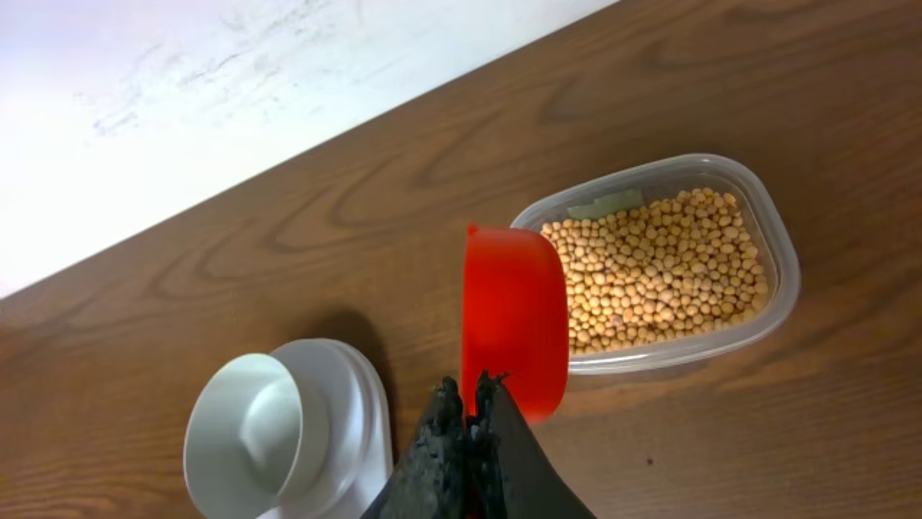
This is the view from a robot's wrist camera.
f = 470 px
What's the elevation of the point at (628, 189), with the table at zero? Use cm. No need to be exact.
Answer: 6 centimetres
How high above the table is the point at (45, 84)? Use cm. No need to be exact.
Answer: 21 centimetres
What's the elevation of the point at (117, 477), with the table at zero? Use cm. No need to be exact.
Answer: 0 centimetres
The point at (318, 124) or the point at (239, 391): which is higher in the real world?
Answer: The point at (239, 391)
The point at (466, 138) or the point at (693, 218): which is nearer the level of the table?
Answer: The point at (466, 138)
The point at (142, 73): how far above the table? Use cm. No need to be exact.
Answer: 17 centimetres
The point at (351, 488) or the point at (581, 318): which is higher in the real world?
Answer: The point at (581, 318)
